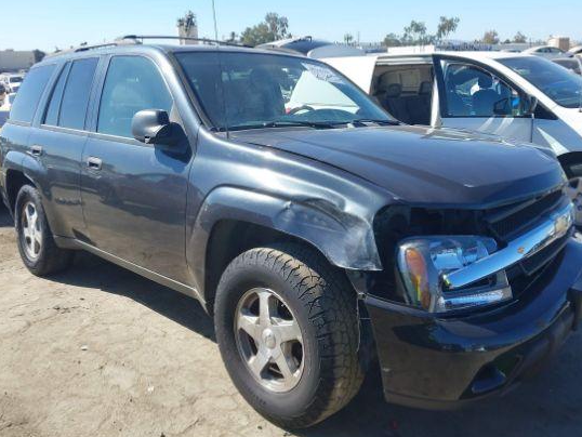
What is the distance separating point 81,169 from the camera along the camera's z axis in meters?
3.91

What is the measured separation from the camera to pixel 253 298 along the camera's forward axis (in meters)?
2.79

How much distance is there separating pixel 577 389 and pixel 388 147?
1.65m

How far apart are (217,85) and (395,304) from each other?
6.07 feet

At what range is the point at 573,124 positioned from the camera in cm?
548

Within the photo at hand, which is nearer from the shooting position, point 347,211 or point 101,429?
point 347,211

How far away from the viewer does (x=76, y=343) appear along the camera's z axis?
12.3 feet

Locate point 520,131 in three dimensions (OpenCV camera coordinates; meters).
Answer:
(2.33, -0.88, 5.70)

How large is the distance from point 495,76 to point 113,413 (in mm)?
4922

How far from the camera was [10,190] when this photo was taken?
5191 millimetres

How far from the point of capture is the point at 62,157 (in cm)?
415

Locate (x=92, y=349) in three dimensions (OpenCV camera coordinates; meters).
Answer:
(-1.26, 0.83, 3.67)

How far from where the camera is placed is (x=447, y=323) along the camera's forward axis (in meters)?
2.19

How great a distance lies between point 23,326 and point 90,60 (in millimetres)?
1968

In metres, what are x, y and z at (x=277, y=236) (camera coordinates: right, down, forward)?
(-0.07, 0.09, 2.79)

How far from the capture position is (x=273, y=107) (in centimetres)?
354

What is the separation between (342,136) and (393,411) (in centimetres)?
145

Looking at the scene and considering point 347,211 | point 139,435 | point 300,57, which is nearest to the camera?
point 347,211

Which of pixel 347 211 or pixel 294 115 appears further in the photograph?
pixel 294 115

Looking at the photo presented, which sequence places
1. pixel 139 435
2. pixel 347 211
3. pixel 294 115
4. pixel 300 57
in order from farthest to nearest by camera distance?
1. pixel 300 57
2. pixel 294 115
3. pixel 139 435
4. pixel 347 211

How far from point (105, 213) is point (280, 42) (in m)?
14.7

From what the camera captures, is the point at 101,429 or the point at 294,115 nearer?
the point at 101,429

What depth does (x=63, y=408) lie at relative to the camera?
120 inches
